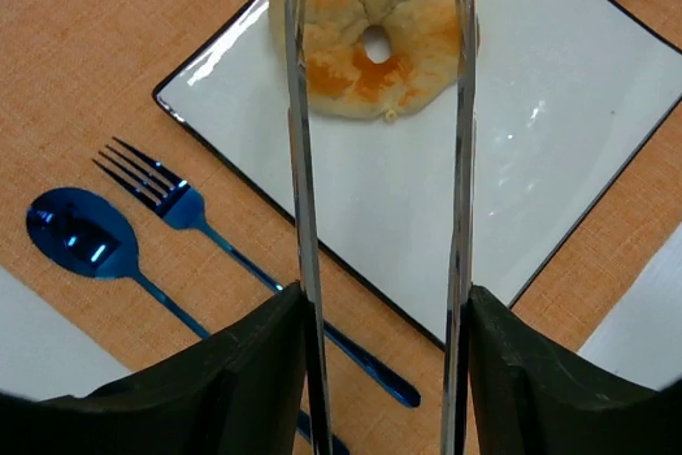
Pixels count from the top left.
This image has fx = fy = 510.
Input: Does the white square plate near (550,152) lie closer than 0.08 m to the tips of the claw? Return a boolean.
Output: false
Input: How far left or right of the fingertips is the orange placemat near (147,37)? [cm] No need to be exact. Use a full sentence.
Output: The sideways correction needed to align the end effector with the orange placemat near (147,37) is 14 cm left.
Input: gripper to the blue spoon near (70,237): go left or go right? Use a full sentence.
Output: Measured against the claw, the blue spoon near (70,237) lies left.
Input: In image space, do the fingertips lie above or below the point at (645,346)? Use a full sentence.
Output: The fingertips appear above the point at (645,346) in the image.
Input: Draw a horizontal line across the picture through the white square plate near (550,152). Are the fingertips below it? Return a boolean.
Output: True.
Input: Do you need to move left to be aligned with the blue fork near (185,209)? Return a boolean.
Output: true
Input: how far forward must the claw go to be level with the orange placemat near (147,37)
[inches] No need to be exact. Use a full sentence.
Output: In the gripper's forward direction, the gap from the tips to the orange placemat near (147,37) measures 7 in.
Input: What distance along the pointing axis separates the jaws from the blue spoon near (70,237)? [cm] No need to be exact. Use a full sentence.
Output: Along where the gripper points, the separation between its tips and the blue spoon near (70,237) is 8 cm.
